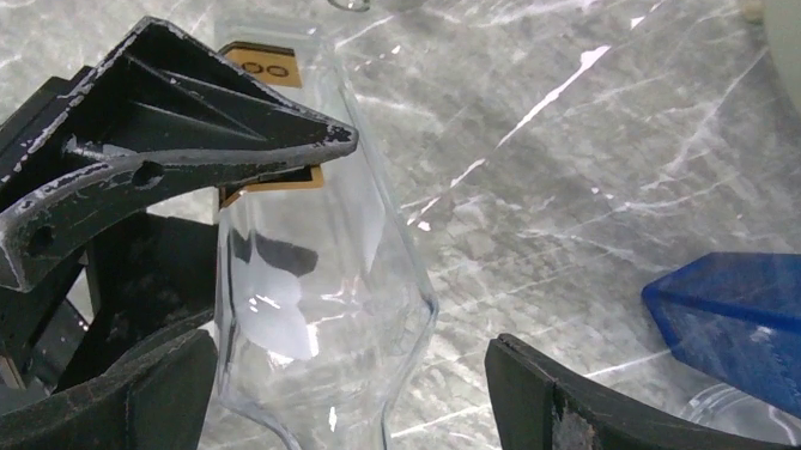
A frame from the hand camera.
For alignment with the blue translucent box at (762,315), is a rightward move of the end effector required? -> yes
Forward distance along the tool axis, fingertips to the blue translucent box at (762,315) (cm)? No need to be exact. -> 5 cm
